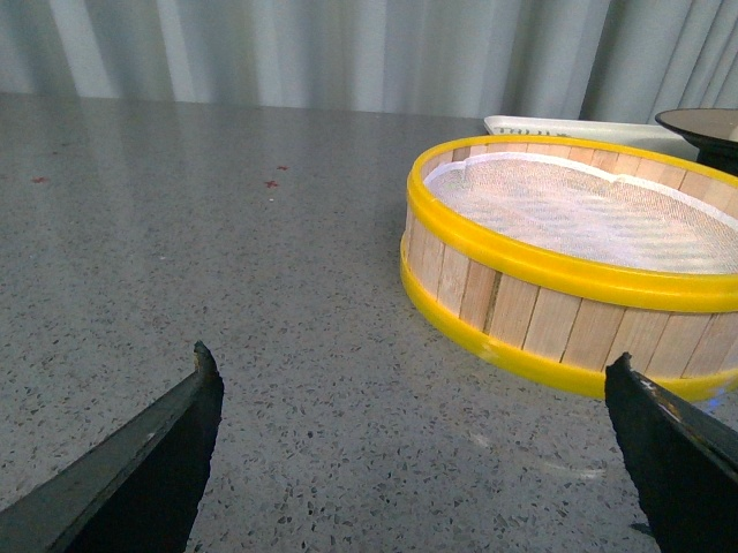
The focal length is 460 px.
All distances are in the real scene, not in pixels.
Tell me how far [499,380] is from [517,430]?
0.030m

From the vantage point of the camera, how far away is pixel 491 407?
0.209 meters

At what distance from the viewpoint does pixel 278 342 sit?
0.240 meters

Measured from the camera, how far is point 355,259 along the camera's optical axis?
0.319 meters

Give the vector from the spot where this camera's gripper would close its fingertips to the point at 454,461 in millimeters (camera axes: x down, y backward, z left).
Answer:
(50, -81, -26)

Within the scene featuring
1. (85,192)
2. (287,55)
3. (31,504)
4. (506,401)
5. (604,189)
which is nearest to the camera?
(31,504)

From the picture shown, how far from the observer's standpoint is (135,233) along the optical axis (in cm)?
33.8

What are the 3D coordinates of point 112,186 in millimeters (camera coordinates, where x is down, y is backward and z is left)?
(-89, -415, 233)

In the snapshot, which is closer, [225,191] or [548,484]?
[548,484]

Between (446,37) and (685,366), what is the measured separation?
630 millimetres

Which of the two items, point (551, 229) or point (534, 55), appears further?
point (534, 55)

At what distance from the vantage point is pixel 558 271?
0.195 metres

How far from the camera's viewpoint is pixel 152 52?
0.704m

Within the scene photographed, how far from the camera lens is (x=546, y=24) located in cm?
66.6

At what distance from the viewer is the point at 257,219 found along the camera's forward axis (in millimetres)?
370

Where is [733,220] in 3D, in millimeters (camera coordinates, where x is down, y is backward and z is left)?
(-41, -299, -240)

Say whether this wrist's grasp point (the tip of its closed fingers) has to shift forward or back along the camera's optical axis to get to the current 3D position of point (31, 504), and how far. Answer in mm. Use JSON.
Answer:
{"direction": "back", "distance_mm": 40}

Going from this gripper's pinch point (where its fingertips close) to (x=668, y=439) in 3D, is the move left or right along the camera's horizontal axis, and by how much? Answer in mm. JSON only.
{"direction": "right", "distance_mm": 44}

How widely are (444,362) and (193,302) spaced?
147mm

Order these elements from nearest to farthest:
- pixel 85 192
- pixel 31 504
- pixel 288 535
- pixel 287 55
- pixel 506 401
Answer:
pixel 31 504, pixel 288 535, pixel 506 401, pixel 85 192, pixel 287 55

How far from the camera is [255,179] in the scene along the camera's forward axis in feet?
1.469

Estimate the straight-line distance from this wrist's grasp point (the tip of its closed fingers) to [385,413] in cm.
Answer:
10.7

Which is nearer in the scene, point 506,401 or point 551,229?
point 506,401

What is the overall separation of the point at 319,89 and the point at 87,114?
1.116ft

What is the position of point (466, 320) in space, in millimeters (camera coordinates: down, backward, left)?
(19, -236, -50)

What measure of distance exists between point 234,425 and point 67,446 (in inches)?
2.54

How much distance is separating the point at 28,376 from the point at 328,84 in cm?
63.6
